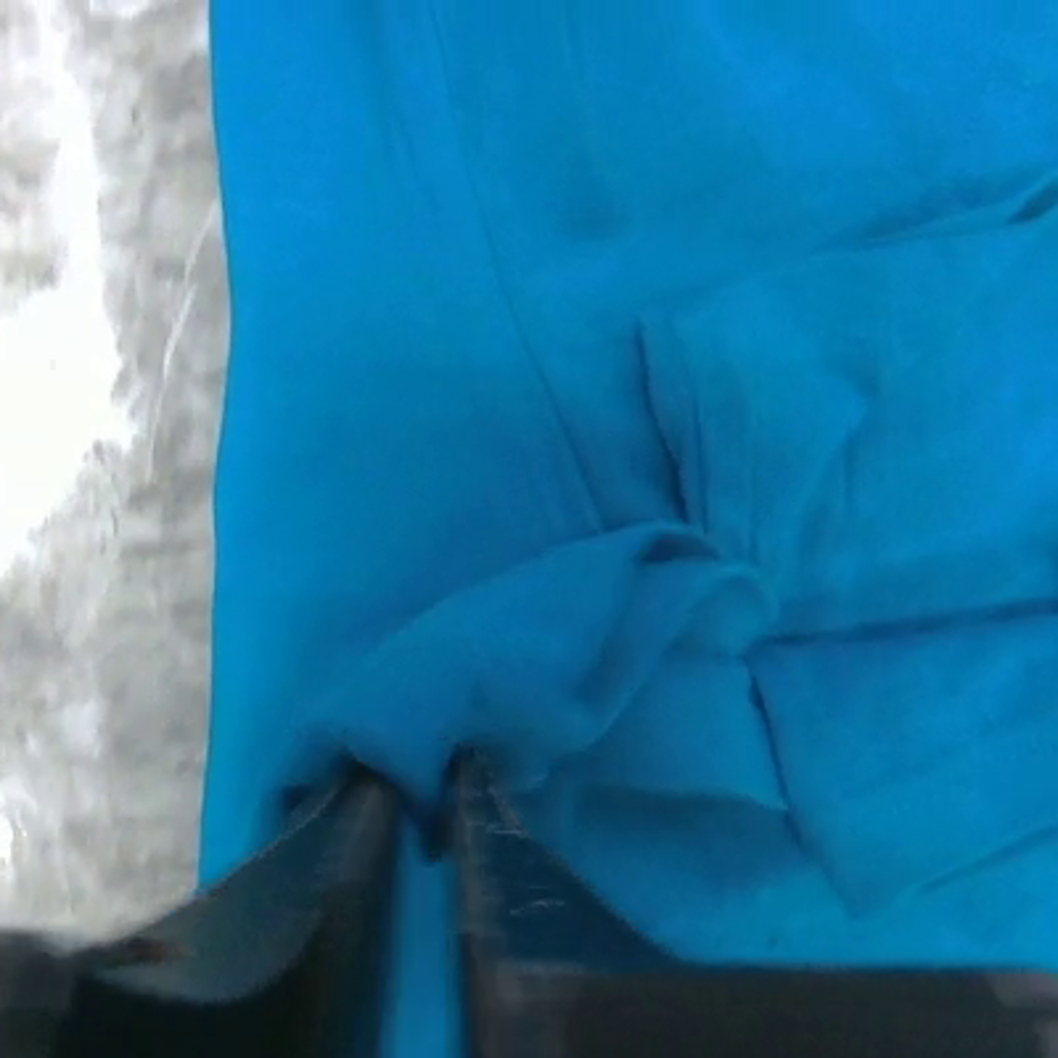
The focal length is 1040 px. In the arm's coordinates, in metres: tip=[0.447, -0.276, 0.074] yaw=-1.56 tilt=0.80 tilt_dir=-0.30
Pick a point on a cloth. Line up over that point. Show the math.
Cloth: pixel (691, 342)
Going straight down, the gripper lands at: (351, 696)
Error right in the image ~ 0.060 m
Error up in the image ~ 0.068 m
Image right, in the arm's axes = (cos(yaw), sin(yaw)) = (cos(-1.56), sin(-1.56)) = (0.011, -1.000)
Image up, in the arm's axes = (-sin(yaw), cos(yaw)) = (1.000, 0.011)
Move = error right * image right + error up * image up = 0.060 * (0.011, -1.000) + 0.068 * (1.000, 0.011) = (0.069, -0.059) m
Goal = tip + move = (0.447, -0.276) + (0.069, -0.059) = (0.516, -0.335) m
Length of the move = sqrt(0.069**2 + (-0.059)**2) = 0.091 m
Lined up to begin with (within 0.02 m)? 0.091 >= 0.02, so no
